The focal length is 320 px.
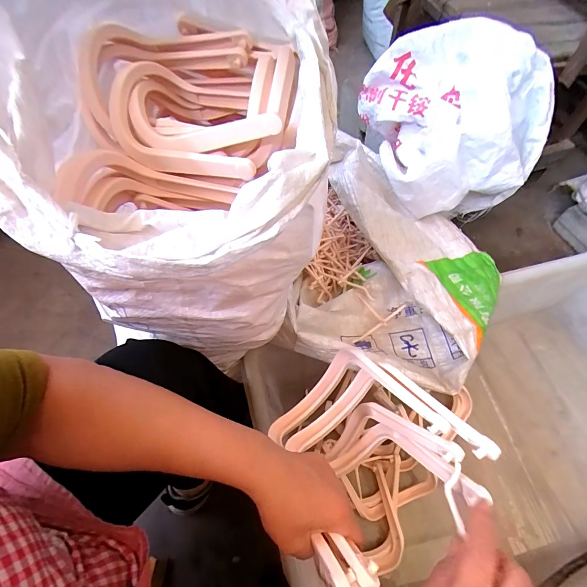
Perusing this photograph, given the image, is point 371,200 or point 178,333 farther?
point 371,200

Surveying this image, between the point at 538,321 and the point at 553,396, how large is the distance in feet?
0.639

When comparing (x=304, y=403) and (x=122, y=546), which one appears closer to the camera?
(x=122, y=546)

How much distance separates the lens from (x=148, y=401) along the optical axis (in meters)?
0.277

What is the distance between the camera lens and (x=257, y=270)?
29.7 centimetres

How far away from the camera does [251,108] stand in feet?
1.225

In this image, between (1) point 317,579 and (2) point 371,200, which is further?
(2) point 371,200

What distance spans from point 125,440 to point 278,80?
0.407m

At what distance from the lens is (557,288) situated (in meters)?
0.725

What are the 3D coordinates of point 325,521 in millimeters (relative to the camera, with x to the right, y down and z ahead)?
(29, 206, 278)

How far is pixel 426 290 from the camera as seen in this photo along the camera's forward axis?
533mm

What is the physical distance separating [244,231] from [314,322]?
34.5 centimetres

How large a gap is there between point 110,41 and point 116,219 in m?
0.279

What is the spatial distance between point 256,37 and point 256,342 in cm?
40.3

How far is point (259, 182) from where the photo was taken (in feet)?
0.709

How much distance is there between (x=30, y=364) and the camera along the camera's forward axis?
261 mm

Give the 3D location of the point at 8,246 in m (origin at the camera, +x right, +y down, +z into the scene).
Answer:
(-0.884, -0.141, 1.021)

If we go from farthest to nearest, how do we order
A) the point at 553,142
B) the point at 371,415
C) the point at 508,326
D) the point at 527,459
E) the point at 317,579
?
1. the point at 553,142
2. the point at 508,326
3. the point at 527,459
4. the point at 317,579
5. the point at 371,415

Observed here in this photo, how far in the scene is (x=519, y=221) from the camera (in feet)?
3.344

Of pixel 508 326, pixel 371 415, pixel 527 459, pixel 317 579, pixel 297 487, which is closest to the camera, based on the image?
pixel 297 487

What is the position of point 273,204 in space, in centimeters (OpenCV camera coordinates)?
(-1.3, -6.0, 22.1)

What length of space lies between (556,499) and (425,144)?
0.786 metres

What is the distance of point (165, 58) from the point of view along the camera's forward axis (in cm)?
45.3
